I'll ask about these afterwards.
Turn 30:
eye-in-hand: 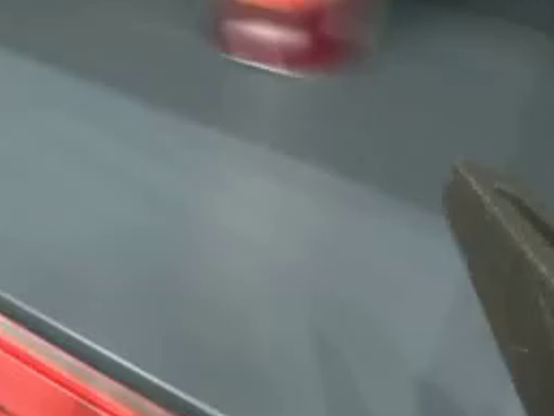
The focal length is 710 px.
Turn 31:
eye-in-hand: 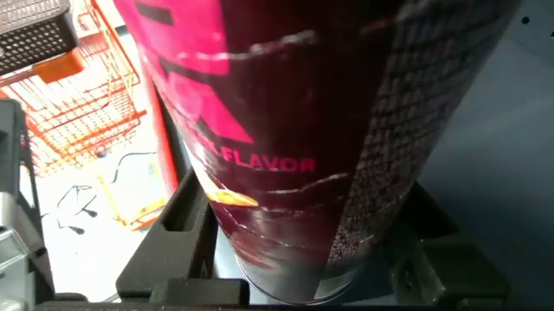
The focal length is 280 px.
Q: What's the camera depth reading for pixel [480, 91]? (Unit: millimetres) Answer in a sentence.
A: Pixel [480, 91] has a depth from the camera of 229 millimeters.
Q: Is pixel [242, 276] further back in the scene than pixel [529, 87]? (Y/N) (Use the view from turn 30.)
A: N
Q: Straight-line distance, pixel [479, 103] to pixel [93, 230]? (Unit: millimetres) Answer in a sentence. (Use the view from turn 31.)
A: Pixel [93, 230] lies at a distance from pixel [479, 103] of about 1353 millimeters.
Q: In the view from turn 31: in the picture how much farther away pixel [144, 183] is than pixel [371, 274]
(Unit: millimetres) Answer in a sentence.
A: The depth offset of pixel [144, 183] relative to pixel [371, 274] is 1103 millimeters.
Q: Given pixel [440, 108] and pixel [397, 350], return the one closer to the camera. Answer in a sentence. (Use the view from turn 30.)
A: In the comparison between pixel [440, 108] and pixel [397, 350], the closer to the camera is pixel [397, 350].
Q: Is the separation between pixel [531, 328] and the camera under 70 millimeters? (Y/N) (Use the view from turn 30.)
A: N
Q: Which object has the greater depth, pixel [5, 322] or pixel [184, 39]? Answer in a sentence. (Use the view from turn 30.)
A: Comparing pixel [184, 39] and pixel [5, 322], the more distant object is pixel [184, 39].
